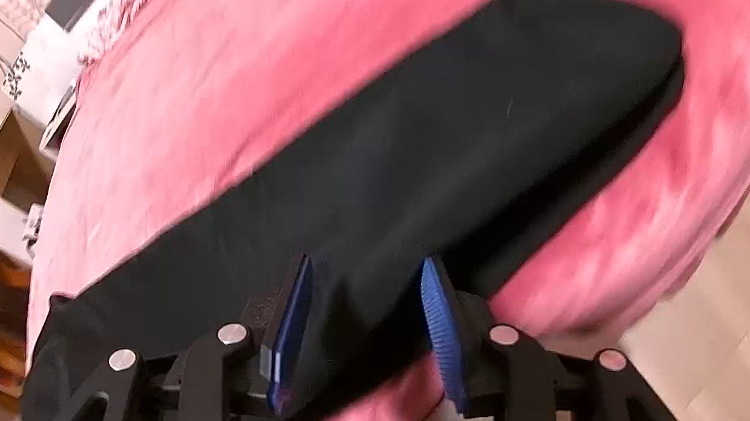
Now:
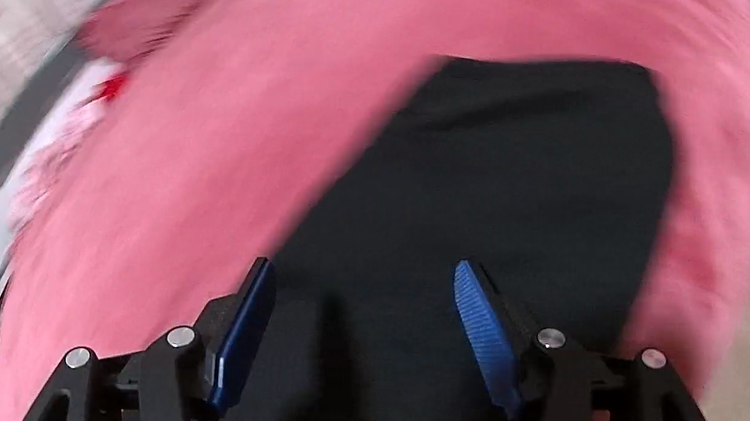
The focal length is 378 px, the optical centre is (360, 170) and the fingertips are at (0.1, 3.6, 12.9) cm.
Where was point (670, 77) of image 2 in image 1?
[696, 38]
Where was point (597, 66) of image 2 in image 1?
[643, 10]
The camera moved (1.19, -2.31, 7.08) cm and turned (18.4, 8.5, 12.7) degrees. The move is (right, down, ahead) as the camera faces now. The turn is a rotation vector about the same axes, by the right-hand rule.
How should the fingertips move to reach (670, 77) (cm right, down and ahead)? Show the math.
Same point in image 1: (696, 38)
Lens distortion: too large to triangulate
Estimated depth ≈ 13.5 cm
Right of the camera ≈ 15.5 cm
Down from the camera ≈ -4.6 cm
From the fingertips = (right, down, depth) − fingertips = (15.5, -4.6, 13.5) − (0.1, 3.6, 12.9) = (15.4, -8.2, 0.6) cm
Would closing now pinch that exact spot? no
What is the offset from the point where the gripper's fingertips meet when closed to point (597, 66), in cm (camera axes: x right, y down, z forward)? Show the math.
Same point in image 1: (643, 10)
Lens distortion: too large to triangulate
Estimated depth ≈ 16.1 cm
Right of the camera ≈ 12.3 cm
Down from the camera ≈ -5.4 cm
From the fingertips = (right, down, depth) − fingertips = (12.3, -5.4, 16.1) − (0.1, 3.6, 12.9) = (12.2, -9.0, 3.2) cm
Would closing now pinch that exact spot? no
